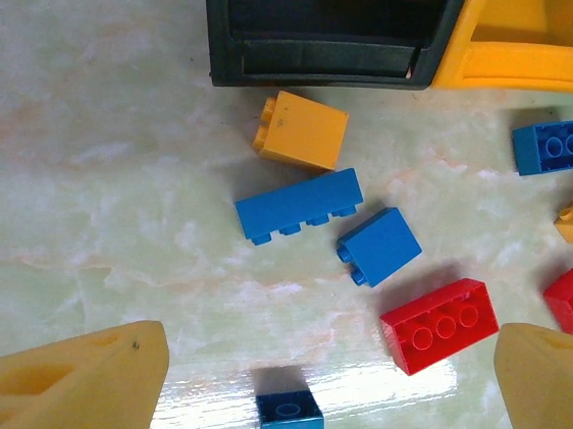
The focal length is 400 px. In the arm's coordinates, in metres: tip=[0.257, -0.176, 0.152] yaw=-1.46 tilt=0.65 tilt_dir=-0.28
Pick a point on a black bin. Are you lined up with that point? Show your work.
Black bin: pixel (326, 55)
Spot straight below the gripper: (264, 264)
Gap right in the picture ≈ 0.024 m
Gap up in the picture ≈ 0.108 m
Picture right, in the arm's axes = (cos(yaw), sin(yaw)) = (cos(-1.46), sin(-1.46)) = (0.111, -0.994)
Picture up, in the arm's axes = (-sin(yaw), cos(yaw)) = (0.994, 0.111)
Move = gap right × picture right + gap up × picture up = 0.024 × (0.111, -0.994) + 0.108 × (0.994, 0.111) = (0.110, -0.012) m
Target = tip + move = (0.257, -0.176) + (0.110, -0.012) = (0.367, -0.188) m
Distance to move = √(0.110² + (-0.012)²) = 0.111 m
Lined up (within 0.02 m)? 0.111 ≥ 0.02, so no
